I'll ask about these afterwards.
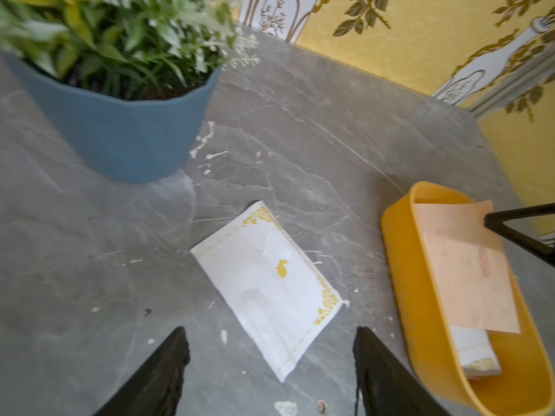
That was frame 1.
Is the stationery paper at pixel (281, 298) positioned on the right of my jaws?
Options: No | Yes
Yes
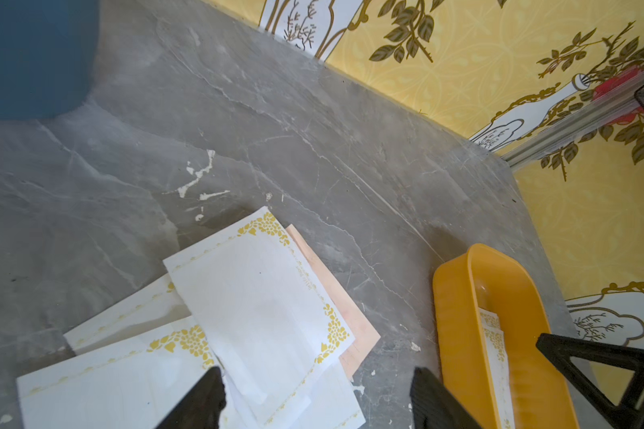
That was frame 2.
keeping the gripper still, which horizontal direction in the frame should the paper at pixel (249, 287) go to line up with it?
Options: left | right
right
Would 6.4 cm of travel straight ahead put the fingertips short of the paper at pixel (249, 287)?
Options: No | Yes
Yes
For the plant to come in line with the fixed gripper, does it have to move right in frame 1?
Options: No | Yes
Yes
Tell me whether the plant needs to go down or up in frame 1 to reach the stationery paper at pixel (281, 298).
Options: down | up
down
